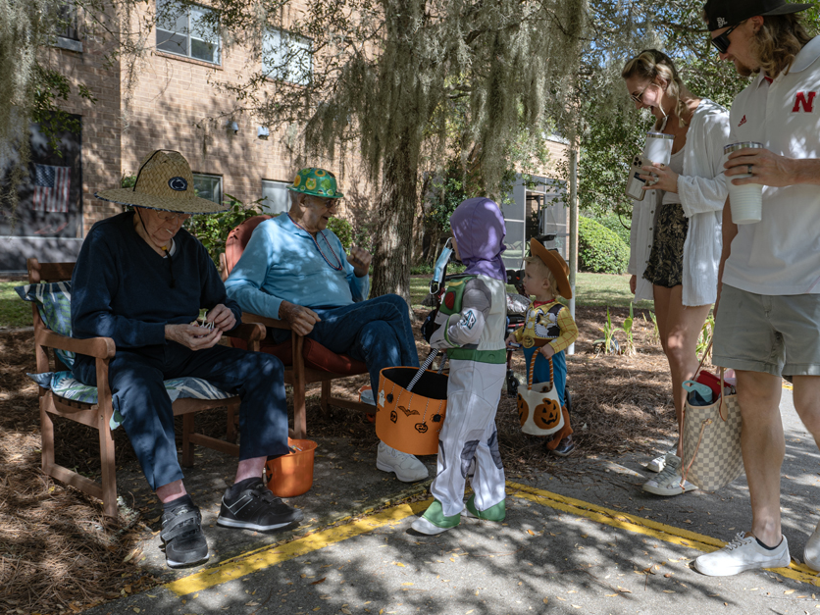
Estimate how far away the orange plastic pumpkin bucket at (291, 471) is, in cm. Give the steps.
Endpoints: (291, 438), (291, 497)
True span ≈ 27.2 cm
Span in the image = 497 − 438 = 59 px
Focal length ≈ 710 px
Distance = focal length × true span / span in the image = 710 × 27.2 / 59 = 327.3 cm
